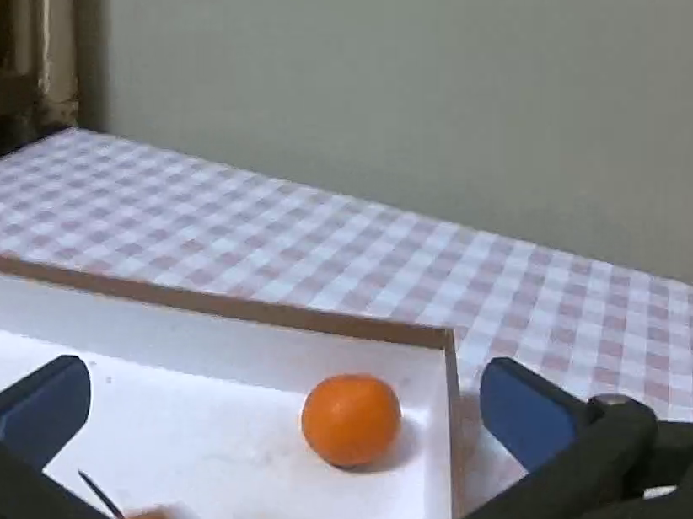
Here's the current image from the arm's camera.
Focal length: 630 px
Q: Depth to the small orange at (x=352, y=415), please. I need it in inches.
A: 8.9in
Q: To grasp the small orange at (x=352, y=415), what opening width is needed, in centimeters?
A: 3.9cm
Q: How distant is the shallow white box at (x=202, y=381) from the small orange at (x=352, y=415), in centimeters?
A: 8.3cm
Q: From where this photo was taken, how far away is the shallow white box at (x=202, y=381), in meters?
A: 0.280m
